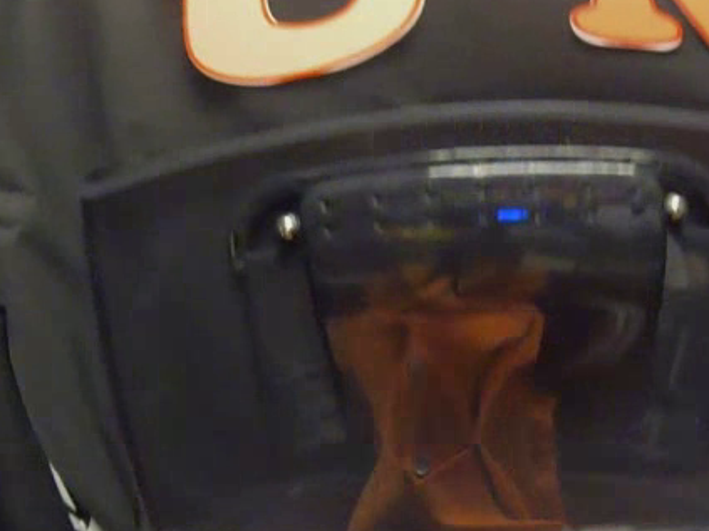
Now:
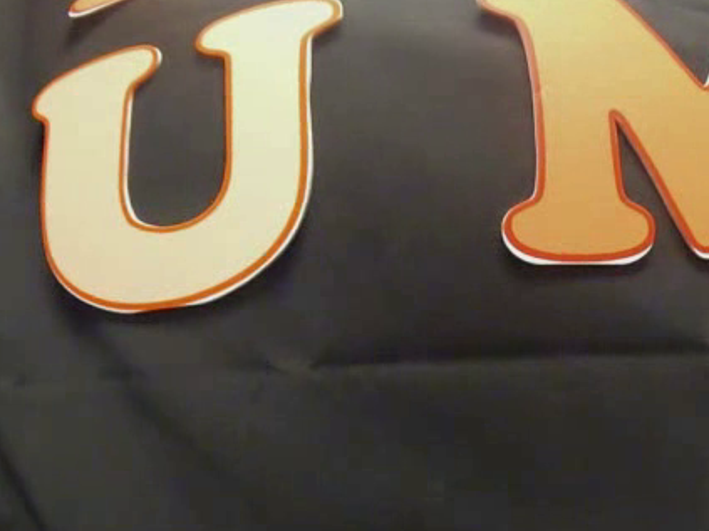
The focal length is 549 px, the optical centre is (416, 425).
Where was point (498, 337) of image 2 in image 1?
[573, 92]
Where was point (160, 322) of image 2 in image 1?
[296, 88]
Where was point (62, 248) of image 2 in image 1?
[205, 49]
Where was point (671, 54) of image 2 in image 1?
out of view
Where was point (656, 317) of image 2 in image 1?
[692, 85]
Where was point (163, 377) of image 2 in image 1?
[300, 129]
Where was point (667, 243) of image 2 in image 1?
[693, 41]
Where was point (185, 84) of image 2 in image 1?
out of view
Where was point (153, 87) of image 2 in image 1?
out of view
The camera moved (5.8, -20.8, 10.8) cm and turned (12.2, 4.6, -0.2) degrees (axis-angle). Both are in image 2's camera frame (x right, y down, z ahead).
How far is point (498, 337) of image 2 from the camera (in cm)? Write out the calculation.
In image 1: (573, 92)
Lens distortion: too large to triangulate
Depth: about 42.3 cm
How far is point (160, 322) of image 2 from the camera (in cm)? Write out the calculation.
In image 1: (296, 88)
Lens distortion: too large to triangulate
Depth: about 44.2 cm
